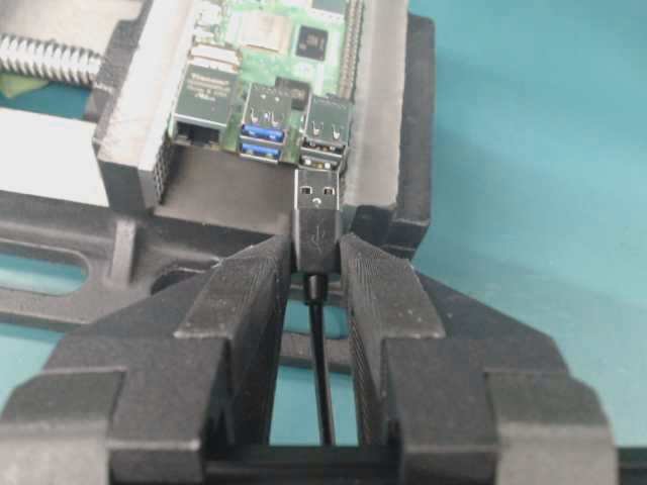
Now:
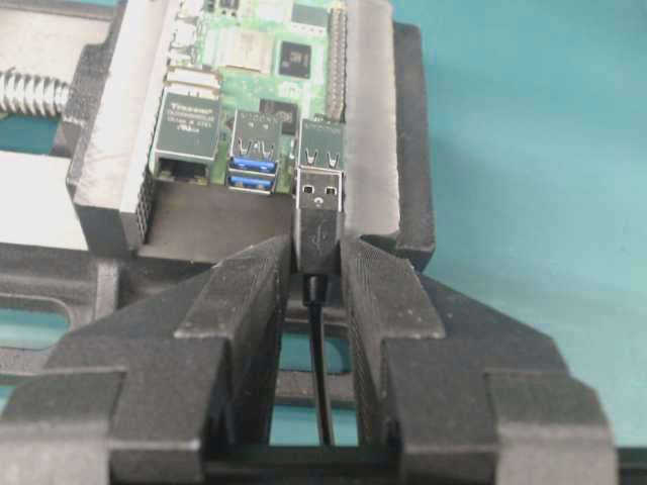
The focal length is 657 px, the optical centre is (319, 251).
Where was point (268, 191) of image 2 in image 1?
[276, 160]
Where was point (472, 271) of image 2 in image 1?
[471, 255]
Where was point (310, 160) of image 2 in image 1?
[316, 132]
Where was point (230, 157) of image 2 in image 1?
[242, 124]
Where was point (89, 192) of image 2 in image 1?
[112, 151]
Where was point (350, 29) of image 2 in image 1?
[366, 18]
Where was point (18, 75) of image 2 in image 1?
[56, 44]
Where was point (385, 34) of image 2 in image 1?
[400, 25]
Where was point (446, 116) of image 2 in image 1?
[458, 109]
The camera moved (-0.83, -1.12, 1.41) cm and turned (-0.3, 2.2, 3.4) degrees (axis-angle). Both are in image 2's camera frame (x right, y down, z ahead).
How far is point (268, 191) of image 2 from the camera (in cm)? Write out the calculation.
Same point in image 1: (276, 160)
Lens distortion: small
With the camera's turn undone = (276, 160) rotated by (0.3, -2.2, -3.4) degrees = (245, 160)
Shift in y = 160 − 191 = -31 px
Pixels from centre = 160 − 251 = -91 px
Depth = (focal length × move down − pixels from centre × move ahead) / shift = (657 × (-1.12) − (-91) × 1.41) / (-31) = (-735.84 − (-128.31)) / (-31) = -607.53 / (-31) = 19.6 cm
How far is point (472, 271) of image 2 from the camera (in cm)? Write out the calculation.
Same point in image 1: (471, 255)
Lens distortion: small
With the camera's turn undone = (471, 255) rotated by (0.3, -2.2, -3.4) degrees = (445, 243)
Shift in y = 243 − 271 = -28 px
Pixels from centre = 243 − 251 = -8 px
Depth = (focal length × move down − pixels from centre × move ahead) / shift = (657 × (-1.12) − (-8) × 1.41) / (-28) = (-735.84 − (-11.28)) / (-28) = -724.56 / (-28) = 25.9 cm
